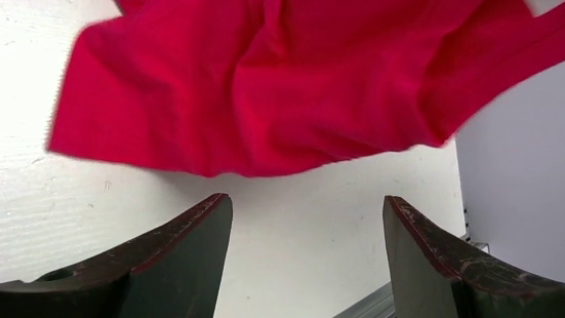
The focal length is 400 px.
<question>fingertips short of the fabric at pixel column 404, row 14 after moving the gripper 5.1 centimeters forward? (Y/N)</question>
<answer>Y</answer>
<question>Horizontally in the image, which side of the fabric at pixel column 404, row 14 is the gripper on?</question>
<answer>Left</answer>
